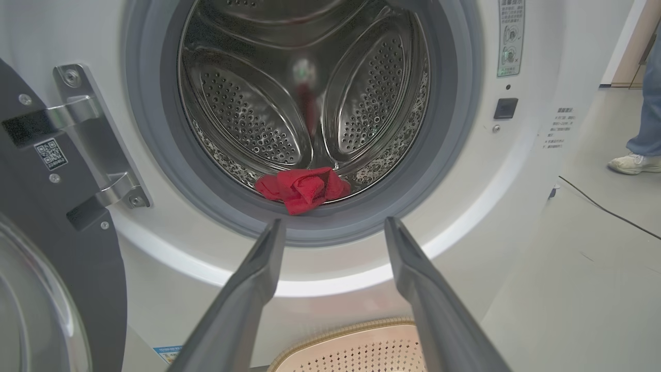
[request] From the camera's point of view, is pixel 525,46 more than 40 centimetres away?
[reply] no
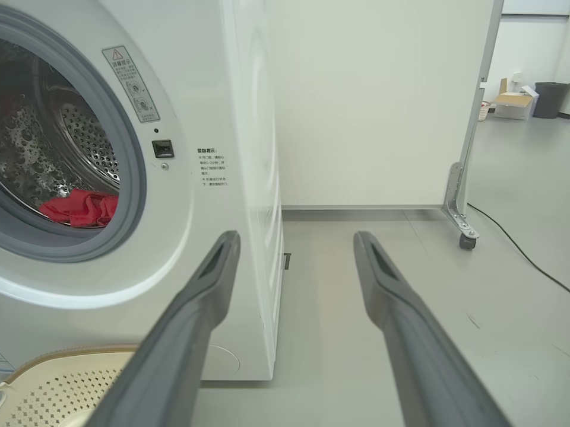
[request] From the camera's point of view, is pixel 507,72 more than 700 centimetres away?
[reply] no
